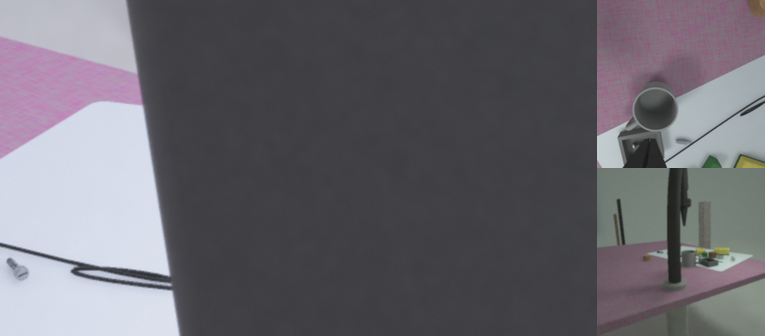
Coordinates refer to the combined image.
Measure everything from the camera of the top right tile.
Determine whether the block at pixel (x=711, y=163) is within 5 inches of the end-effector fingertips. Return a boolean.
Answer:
false
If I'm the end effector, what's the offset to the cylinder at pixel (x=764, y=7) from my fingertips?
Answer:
8.2 inches to the right, 6.6 inches up and 7.3 inches forward in the hand's frame.
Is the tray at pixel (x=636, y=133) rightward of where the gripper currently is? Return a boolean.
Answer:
false
